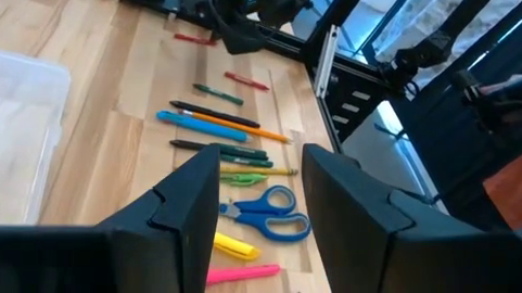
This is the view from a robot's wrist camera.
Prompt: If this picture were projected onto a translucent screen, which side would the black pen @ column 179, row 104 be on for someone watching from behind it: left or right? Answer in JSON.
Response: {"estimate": "right"}

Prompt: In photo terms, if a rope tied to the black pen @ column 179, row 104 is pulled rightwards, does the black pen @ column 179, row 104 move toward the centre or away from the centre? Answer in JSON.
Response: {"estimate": "toward the centre"}

